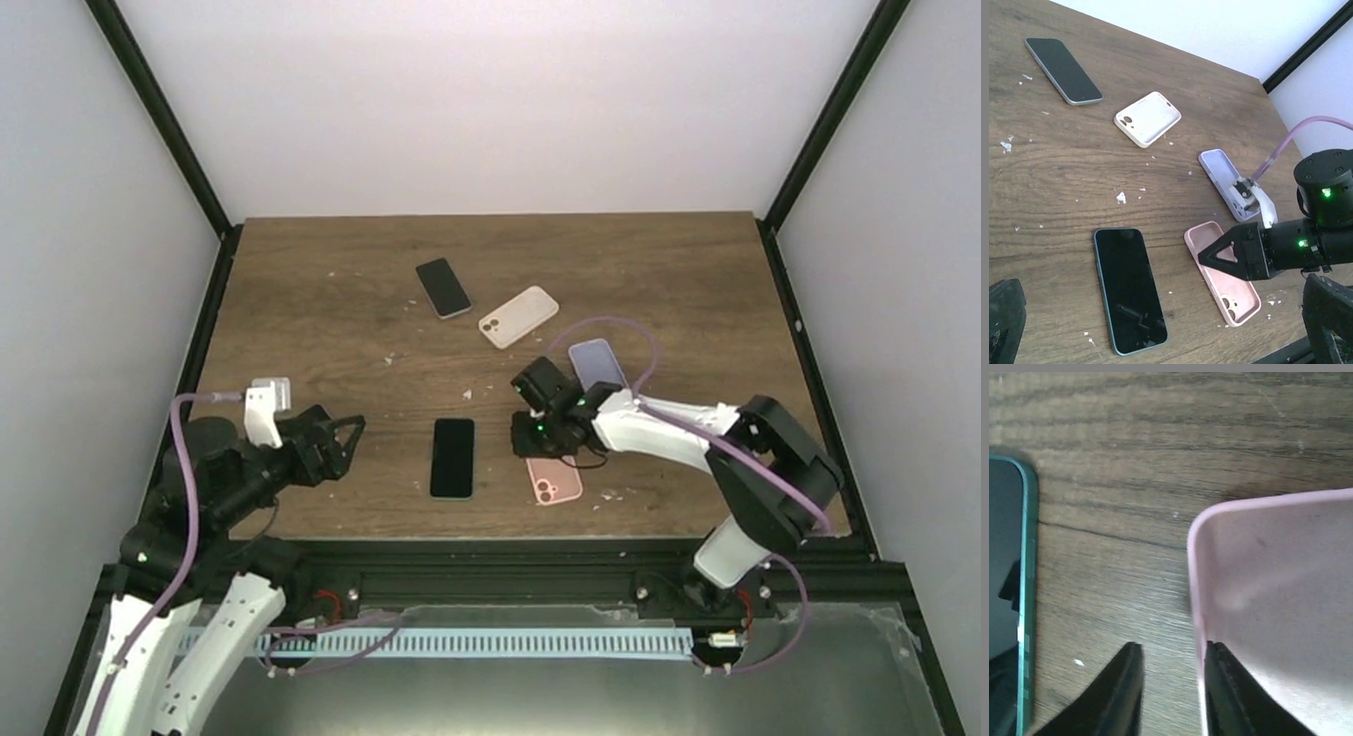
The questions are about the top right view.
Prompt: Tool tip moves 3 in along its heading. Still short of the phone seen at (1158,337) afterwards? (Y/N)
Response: Y.

